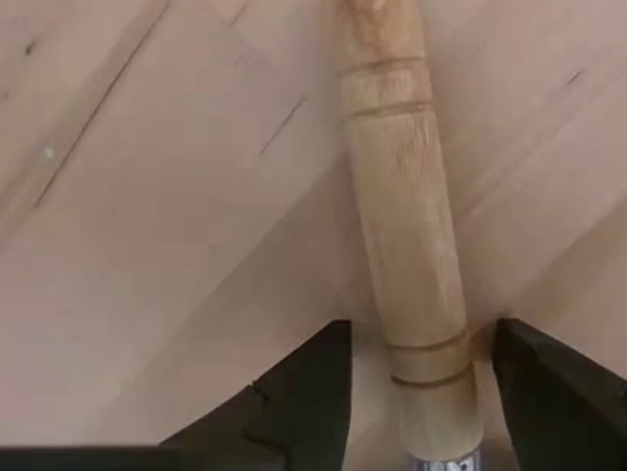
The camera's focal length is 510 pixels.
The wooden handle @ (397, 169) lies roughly 0.04 metres from the fingertips.
